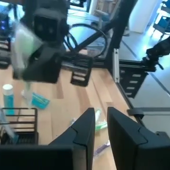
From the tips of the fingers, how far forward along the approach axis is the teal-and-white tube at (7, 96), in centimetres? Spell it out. twenty-five centimetres
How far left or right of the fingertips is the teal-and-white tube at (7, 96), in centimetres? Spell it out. left twenty-one centimetres
